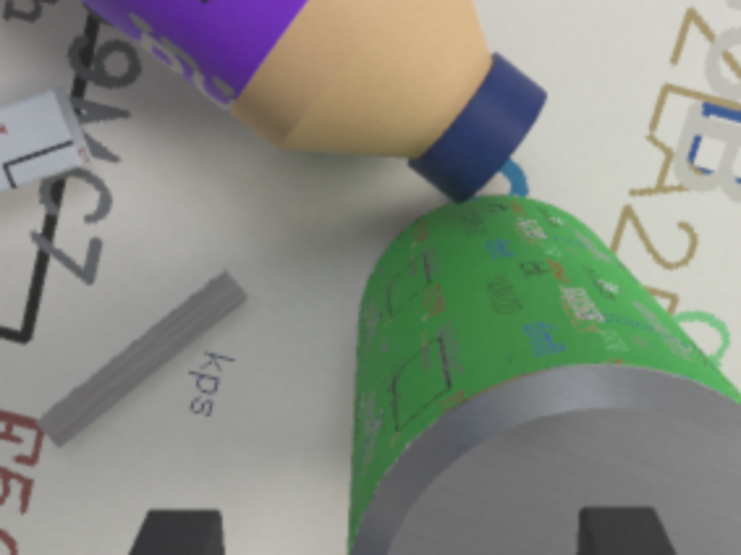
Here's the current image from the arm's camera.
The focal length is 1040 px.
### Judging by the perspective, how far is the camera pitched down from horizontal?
74 degrees

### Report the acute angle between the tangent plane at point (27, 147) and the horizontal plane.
0 degrees

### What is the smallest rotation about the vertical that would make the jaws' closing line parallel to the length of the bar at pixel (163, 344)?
38 degrees

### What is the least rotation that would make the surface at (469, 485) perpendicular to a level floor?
90 degrees

